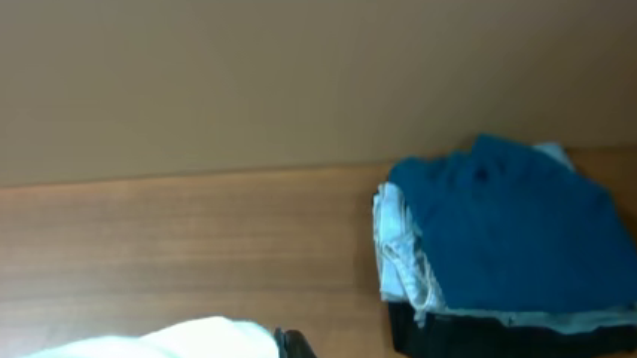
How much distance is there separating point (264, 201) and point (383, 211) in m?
0.204

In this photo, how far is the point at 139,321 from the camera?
0.639m

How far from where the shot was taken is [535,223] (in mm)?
588

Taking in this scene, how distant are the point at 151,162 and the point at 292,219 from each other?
0.267m

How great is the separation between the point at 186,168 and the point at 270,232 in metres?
0.200

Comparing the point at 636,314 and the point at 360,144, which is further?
the point at 360,144

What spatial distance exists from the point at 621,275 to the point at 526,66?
0.911 ft

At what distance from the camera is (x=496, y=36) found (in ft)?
2.003

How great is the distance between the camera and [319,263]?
26.60 inches

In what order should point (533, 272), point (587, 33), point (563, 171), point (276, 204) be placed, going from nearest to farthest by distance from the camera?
point (533, 272), point (587, 33), point (563, 171), point (276, 204)

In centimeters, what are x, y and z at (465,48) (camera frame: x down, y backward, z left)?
(-16.5, -62.4, -18.3)

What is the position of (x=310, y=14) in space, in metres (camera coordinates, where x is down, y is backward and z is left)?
(-0.201, -0.587, 0.011)

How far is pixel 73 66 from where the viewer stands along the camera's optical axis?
25.40 inches

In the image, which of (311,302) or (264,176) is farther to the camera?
(264,176)

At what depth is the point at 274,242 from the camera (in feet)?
2.326

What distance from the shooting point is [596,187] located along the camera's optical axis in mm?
630

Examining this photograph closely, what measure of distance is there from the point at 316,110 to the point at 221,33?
0.180 m

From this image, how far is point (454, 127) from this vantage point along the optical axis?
731mm

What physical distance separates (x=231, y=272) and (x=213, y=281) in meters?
0.028

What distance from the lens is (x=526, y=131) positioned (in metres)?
0.738

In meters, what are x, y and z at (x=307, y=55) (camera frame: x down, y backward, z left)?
(-0.162, -0.634, 0.016)

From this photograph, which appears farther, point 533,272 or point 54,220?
point 54,220

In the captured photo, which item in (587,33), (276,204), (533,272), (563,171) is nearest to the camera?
(533,272)
